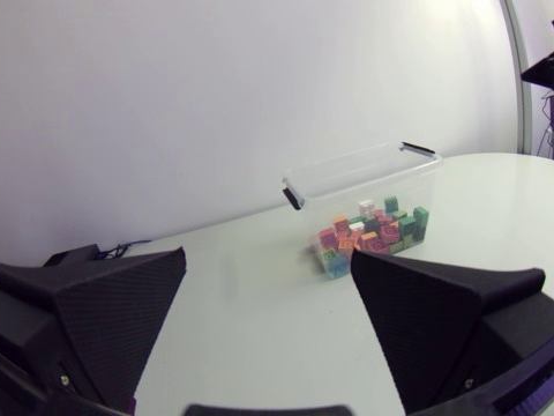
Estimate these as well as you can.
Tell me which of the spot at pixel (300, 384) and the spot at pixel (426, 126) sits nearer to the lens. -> The spot at pixel (300, 384).
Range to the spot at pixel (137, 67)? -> Approx. 23.2 in.
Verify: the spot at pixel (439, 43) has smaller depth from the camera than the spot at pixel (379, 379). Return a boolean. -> False
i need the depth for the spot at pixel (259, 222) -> Approx. 29.8 in.
